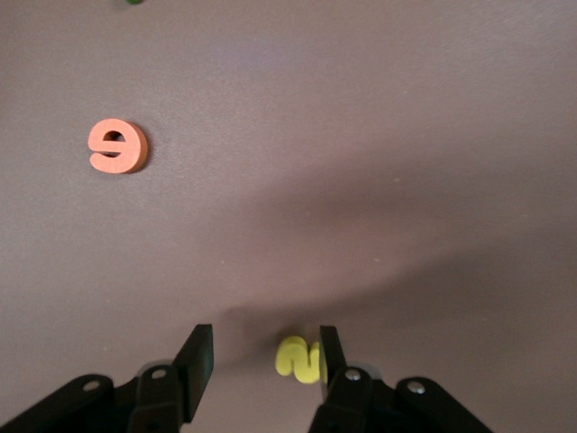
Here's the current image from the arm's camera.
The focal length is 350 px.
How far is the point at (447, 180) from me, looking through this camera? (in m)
0.170
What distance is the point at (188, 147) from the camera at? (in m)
0.173
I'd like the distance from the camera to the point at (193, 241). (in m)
0.179
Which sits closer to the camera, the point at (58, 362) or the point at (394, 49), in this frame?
point at (394, 49)
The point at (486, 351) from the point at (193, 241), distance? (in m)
0.163
